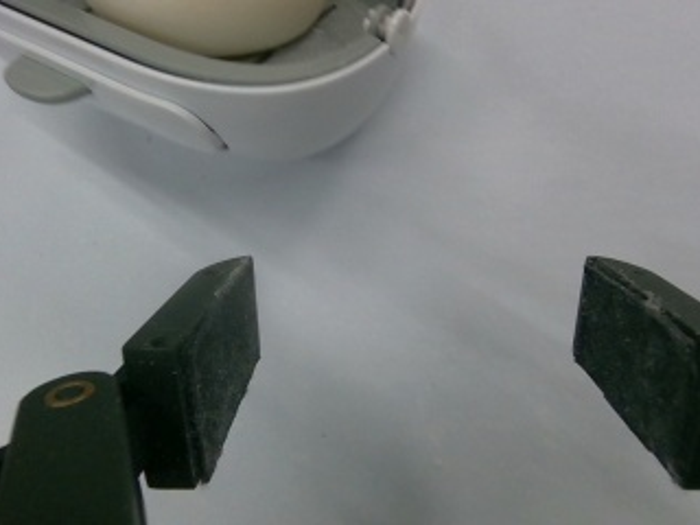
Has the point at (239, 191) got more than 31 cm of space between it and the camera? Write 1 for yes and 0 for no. 0
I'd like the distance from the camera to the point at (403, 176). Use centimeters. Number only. 15.1
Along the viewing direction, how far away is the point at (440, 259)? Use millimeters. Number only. 144
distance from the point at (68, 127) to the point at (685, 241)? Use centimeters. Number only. 21.1
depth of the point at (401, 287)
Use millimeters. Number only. 145
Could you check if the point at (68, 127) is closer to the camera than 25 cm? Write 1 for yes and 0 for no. 1
